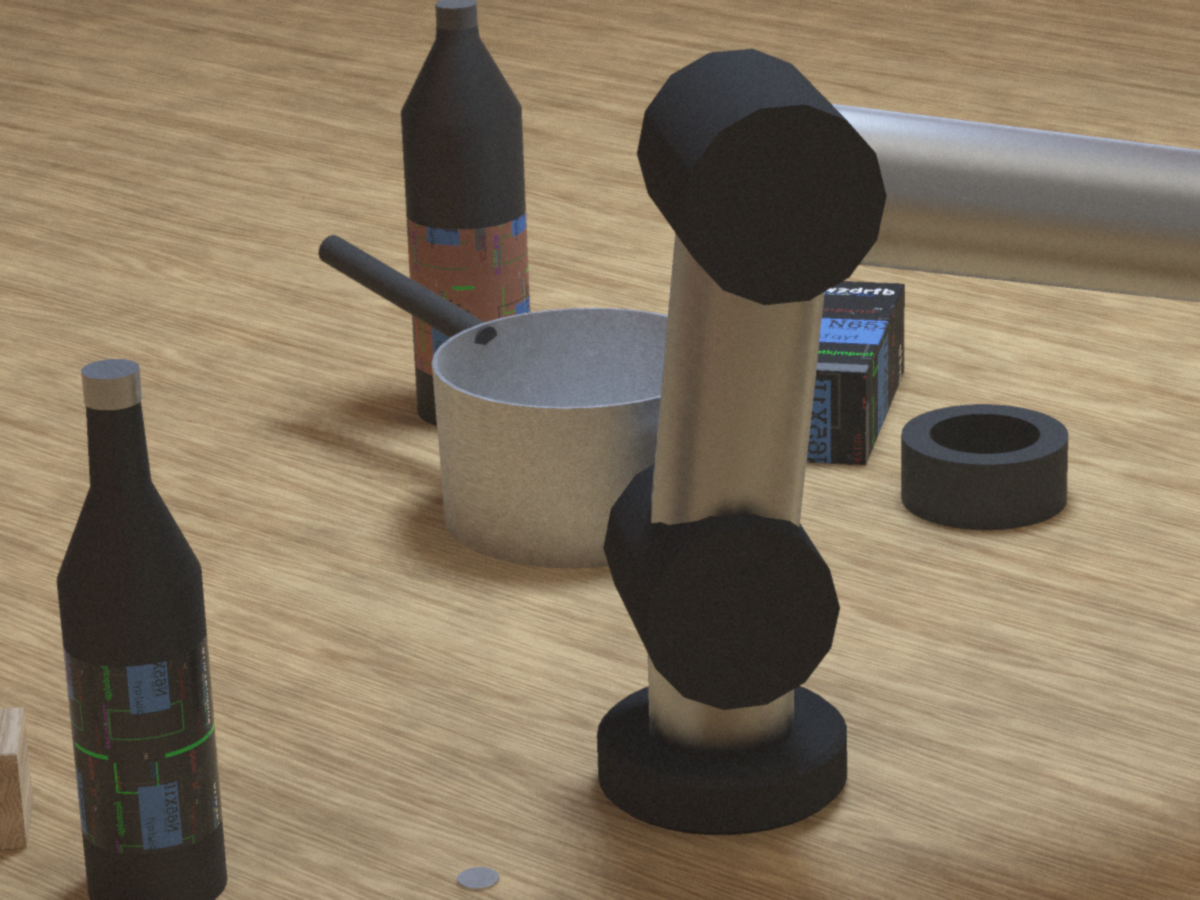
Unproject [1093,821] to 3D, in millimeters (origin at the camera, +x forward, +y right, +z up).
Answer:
(1827, 275, -207)

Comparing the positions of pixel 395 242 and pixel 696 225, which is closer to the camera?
pixel 696 225

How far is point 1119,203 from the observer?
1773mm

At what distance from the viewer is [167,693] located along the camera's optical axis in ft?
5.623

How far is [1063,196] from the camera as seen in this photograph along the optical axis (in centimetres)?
176.4

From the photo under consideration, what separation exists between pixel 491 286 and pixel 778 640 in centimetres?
65.3

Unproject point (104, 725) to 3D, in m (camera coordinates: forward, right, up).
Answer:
(1.717, -0.260, -0.144)

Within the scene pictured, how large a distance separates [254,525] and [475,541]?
166 millimetres

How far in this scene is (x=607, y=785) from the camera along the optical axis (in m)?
1.859

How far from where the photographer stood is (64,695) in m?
2.020

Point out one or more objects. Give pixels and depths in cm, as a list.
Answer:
- bottle [463,186]: 235.1 cm
- box [856,369]: 230.7 cm

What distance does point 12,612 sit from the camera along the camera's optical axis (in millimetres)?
2139

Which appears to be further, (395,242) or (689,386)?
(395,242)

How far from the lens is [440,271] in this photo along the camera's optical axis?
7.806 ft

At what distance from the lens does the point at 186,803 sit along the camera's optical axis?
174.1 centimetres

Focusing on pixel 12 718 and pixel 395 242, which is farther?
pixel 395 242

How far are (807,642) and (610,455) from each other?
0.377 meters

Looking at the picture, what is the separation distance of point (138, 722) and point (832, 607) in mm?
382
